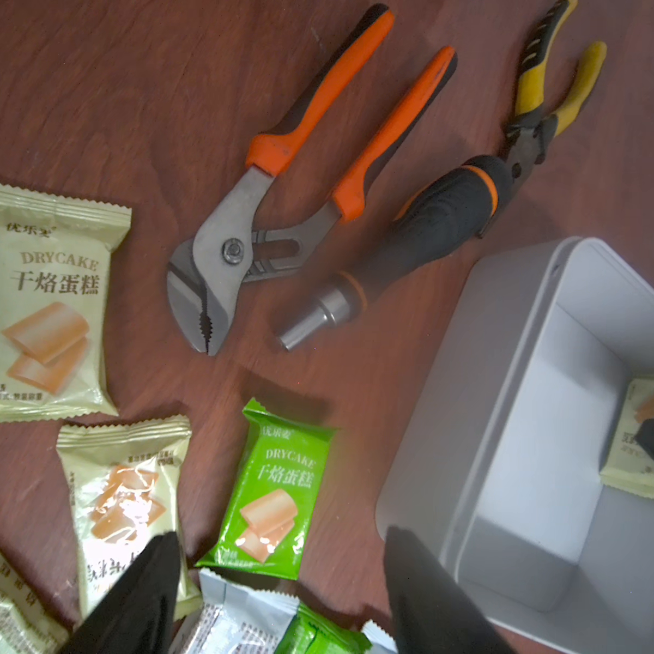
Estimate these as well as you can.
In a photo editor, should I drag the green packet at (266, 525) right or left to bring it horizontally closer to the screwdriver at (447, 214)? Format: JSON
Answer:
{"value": "right"}
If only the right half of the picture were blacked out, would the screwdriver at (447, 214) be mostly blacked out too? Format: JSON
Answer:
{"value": "yes"}
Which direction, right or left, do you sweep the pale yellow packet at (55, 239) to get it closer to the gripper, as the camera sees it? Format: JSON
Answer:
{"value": "right"}
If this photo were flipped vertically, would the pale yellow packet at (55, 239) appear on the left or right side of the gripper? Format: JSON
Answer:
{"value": "left"}
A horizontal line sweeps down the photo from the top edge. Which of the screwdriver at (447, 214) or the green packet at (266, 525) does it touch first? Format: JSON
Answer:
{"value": "the screwdriver"}
